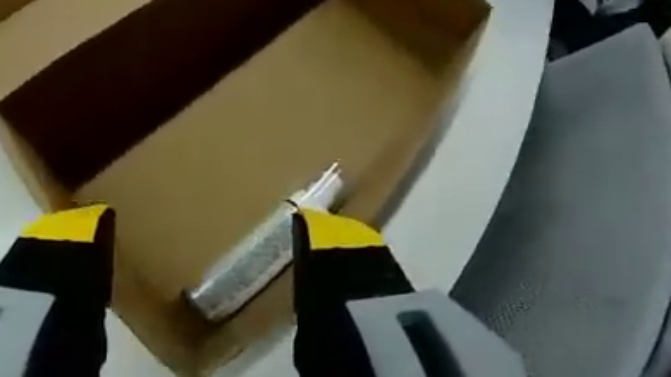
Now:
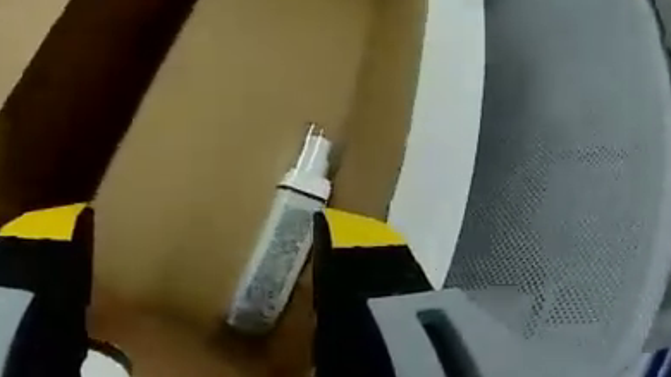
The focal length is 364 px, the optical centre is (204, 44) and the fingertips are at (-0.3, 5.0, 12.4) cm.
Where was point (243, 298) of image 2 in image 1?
[212, 282]
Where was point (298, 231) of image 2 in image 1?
[285, 240]
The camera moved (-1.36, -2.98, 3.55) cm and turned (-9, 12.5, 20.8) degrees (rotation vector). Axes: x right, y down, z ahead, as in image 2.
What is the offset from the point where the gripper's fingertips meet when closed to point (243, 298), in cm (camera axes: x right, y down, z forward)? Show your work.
Same point in image 1: (212, 282)
Lens distortion: too large to triangulate
Depth ≈ 14.6 cm
Right of the camera ≈ 1.9 cm
Down from the camera ≈ 12.4 cm
Offset = (right, down, depth) - fingertips = (1.9, 12.4, 14.6) - (-0.3, 5.0, 12.4) = (2.2, 7.4, 2.2) cm
Between the fingers? no
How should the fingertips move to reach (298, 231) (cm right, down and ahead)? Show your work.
Same point in image 1: (285, 240)
Lens distortion: noticeable, but triangulation still works here
Without the rotation = (285, 240) rotated by (9, -12.5, -20.8) degrees = (251, 143)
Shift in y = 143 - 231 = -88 px
Pixels from centre = 143 - 44 = 99 px
Depth = (focal length · move down - pixels from centre · move ahead) / shift = (364 · (-2.98) - 99 · 3.55) / (-88) = (-1084.72 - 351.45) / (-88) = -1436.17 / (-88) = 16.3 cm
Right of the camera ≈ 4.7 cm
Down from the camera ≈ 9.5 cm
Offset = (right, down, depth) - fingertips = (4.7, 9.5, 16.3) - (-0.3, 5.0, 12.4) = (5.0, 4.5, 3.9) cm
Between the fingers? no
